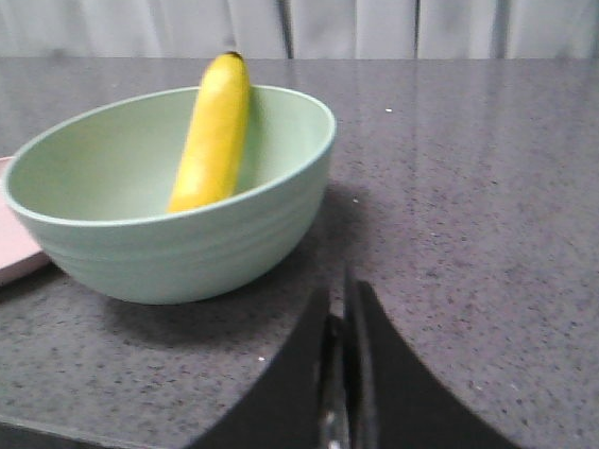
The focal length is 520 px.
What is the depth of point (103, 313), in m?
0.332
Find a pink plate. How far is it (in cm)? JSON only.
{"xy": [14, 237], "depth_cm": 41.2}
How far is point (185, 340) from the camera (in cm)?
30.7
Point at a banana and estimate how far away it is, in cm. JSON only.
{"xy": [215, 138], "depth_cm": 36.6}
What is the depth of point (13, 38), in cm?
92.7
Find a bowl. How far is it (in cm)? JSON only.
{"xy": [87, 186], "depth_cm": 37.1}
